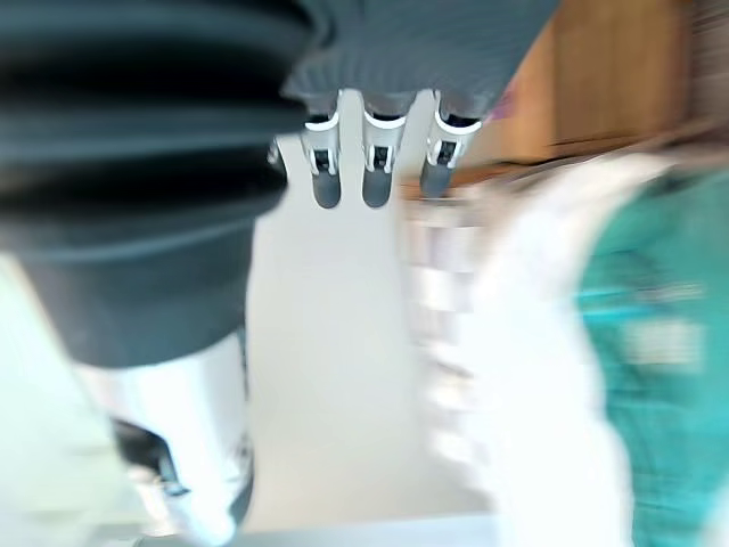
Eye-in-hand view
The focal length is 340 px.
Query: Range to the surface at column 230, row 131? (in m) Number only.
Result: 0.048
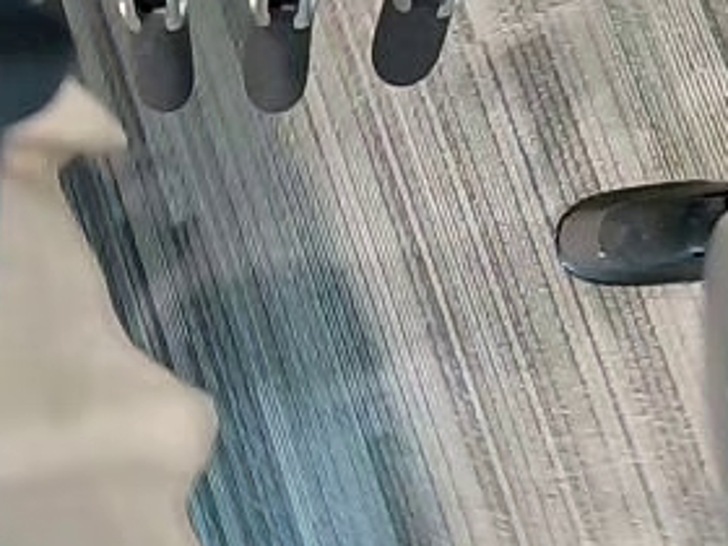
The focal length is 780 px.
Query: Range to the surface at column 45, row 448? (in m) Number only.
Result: 0.272
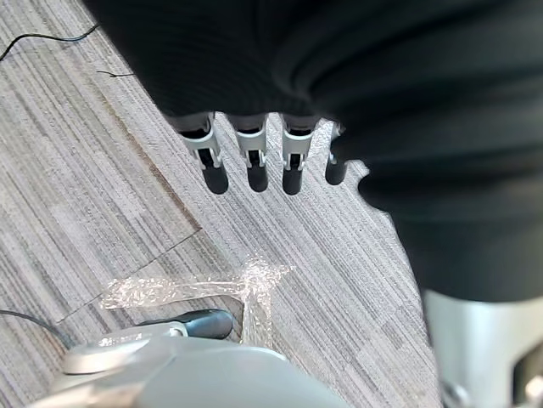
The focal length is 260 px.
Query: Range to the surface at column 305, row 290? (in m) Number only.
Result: 0.601
